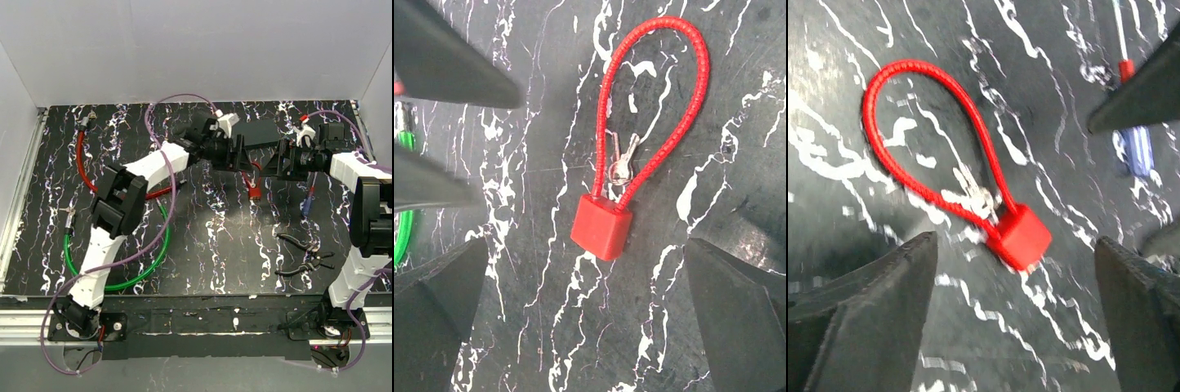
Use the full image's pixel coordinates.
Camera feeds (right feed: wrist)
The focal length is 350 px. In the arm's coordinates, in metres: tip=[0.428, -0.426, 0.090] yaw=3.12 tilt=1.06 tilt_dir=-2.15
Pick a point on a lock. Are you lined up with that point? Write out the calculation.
Lock: at (1019, 236)
Where the gripper would land if lowered straight down: (935, 227)
Gap right in the picture ≈ 0.046 m
Gap up in the picture ≈ -0.008 m
Picture right, in the arm's axes = (cos(yaw), sin(yaw)) = (cos(3.12), sin(3.12)) = (-1.000, 0.022)
Picture up, in the arm's axes = (-sin(yaw), cos(yaw)) = (-0.022, -1.000)
Move = gap right × picture right + gap up × picture up = 0.046 × (-1.000, 0.022) + (-0.008) × (-0.022, -1.000) = (-0.046, 0.009) m
Target = tip + move = (0.428, -0.426) + (-0.046, 0.009) = (0.382, -0.417) m
Length of the move = √((-0.046)² + 0.009²) = 0.047 m
Lined up (within 0.02 m)? 0.047 ≥ 0.02, so no
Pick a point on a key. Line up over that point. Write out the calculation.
Key: at (978, 200)
Where the gripper would land if lowered straight down: (935, 227)
Gap right in the picture ≈ 0.029 m
Gap up in the picture ≈ 0.015 m
Picture right, in the arm's axes = (cos(yaw), sin(yaw)) = (cos(3.12), sin(3.12)) = (-1.000, 0.022)
Picture up, in the arm's axes = (-sin(yaw), cos(yaw)) = (-0.022, -1.000)
Move = gap right × picture right + gap up × picture up = 0.029 × (-1.000, 0.022) + 0.015 × (-0.022, -1.000) = (-0.029, -0.014) m
Target = tip + move = (0.428, -0.426) + (-0.029, -0.014) = (0.399, -0.440) m
Length of the move = √((-0.029)² + (-0.014)²) = 0.032 m
Already lined up (within 0.02 m)? 0.032 ≥ 0.02, so no
